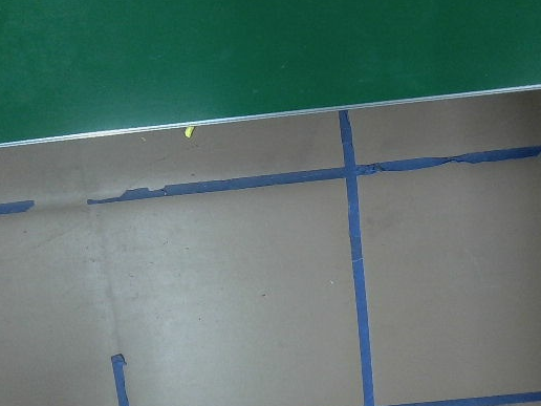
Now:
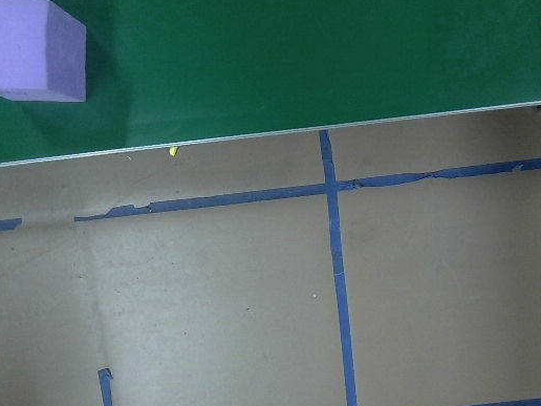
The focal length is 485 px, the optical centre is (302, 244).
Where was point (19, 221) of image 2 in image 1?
[31, 204]
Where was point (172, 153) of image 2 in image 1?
[188, 134]
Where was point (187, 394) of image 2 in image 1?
[201, 381]
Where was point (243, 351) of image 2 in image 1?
[258, 338]
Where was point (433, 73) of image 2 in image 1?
[461, 52]
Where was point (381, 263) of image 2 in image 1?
[400, 250]
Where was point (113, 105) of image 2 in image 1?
[129, 83]
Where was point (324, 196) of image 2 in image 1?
[343, 180]
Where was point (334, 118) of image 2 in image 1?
[358, 97]
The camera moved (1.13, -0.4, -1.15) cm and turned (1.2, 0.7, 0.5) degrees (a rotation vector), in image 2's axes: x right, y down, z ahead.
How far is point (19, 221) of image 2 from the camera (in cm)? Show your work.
In image 1: (31, 204)
Lens distortion: small
With the camera's turn undone = (31, 204) rotated by (-1.2, -0.7, -0.5) degrees = (23, 216)
Shift in y = 216 - 221 = -5 px, too small to triangulate
Depth by eye ≈ 47.1 cm
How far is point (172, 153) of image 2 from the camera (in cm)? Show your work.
In image 1: (188, 134)
Lens distortion: small
With the camera's turn undone = (188, 134) rotated by (-1.2, -0.7, -0.5) degrees = (181, 145)
Shift in x = 181 - 172 = 9 px, too small to triangulate
Depth by eye ≈ 46.0 cm
